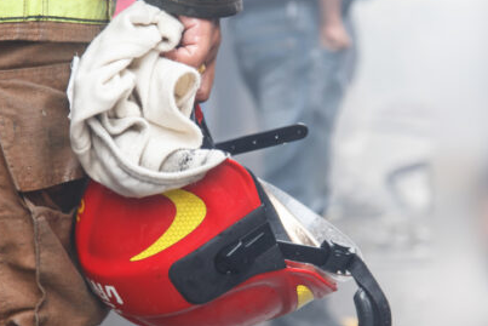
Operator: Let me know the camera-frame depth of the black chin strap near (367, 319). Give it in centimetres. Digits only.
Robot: 144.1
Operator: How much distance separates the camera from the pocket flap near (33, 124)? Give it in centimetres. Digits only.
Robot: 139.6
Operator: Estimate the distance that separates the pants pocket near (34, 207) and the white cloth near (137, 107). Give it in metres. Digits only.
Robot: 0.138
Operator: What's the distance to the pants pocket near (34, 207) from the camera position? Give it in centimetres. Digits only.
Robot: 139.7
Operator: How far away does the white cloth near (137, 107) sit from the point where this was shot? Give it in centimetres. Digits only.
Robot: 138.1
